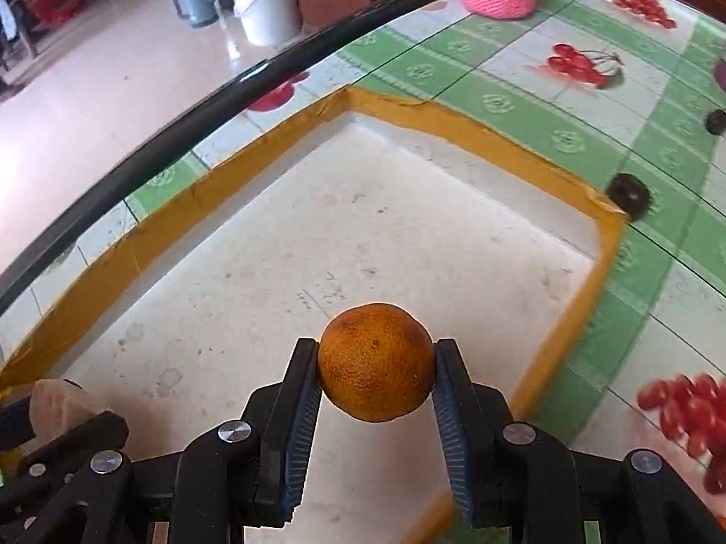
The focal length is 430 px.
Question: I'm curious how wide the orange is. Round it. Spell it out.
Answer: three centimetres

